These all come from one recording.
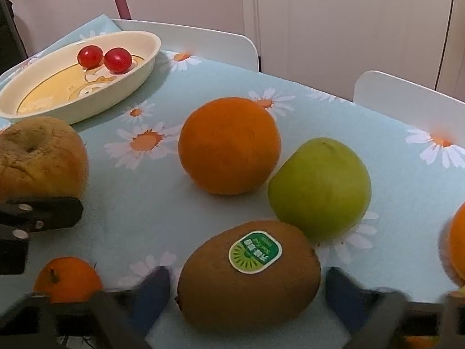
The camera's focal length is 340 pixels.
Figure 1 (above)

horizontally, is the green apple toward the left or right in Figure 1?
right
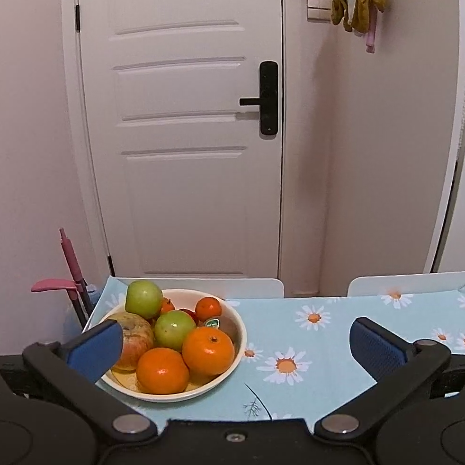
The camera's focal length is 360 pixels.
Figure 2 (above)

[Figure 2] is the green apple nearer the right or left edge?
left
